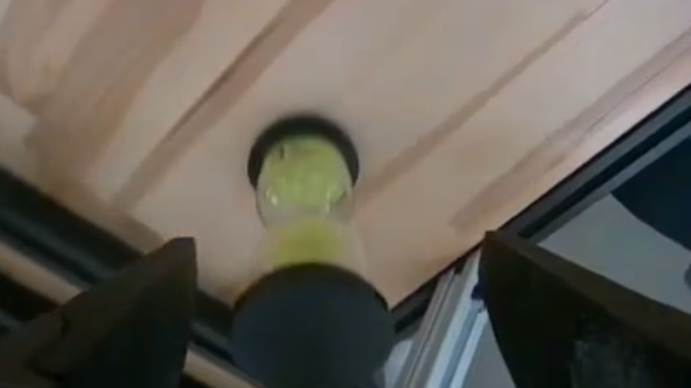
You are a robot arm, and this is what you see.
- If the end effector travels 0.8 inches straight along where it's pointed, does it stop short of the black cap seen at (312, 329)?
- yes
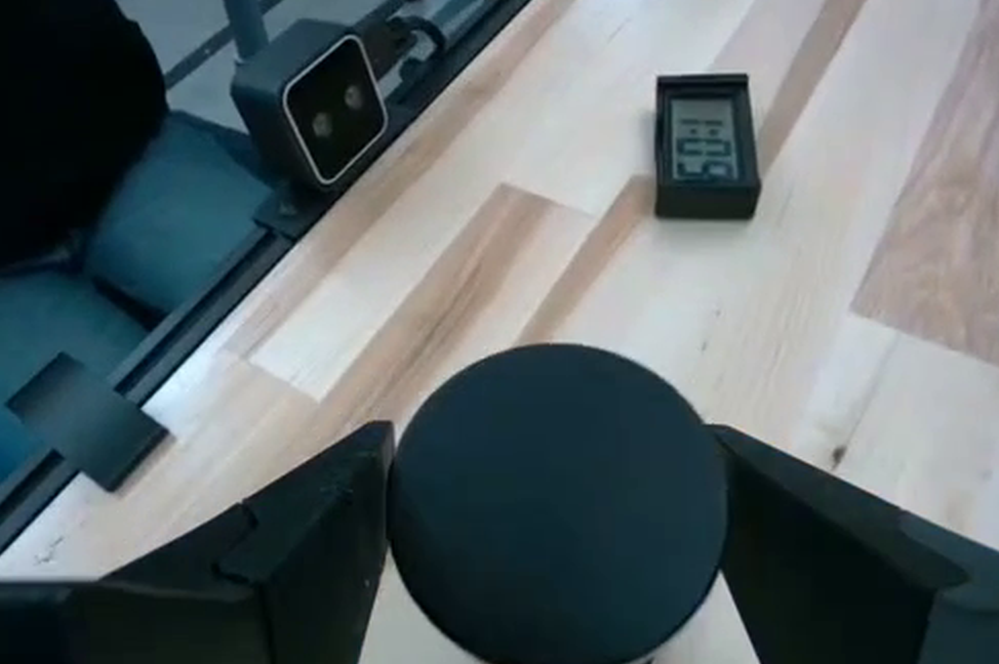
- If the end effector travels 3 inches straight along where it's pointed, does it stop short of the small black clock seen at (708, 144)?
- yes
